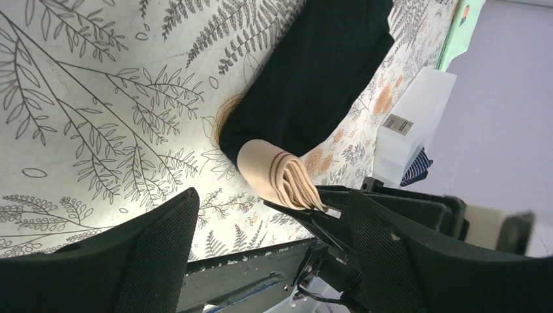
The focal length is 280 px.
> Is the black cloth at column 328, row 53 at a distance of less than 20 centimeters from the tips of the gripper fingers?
Yep.
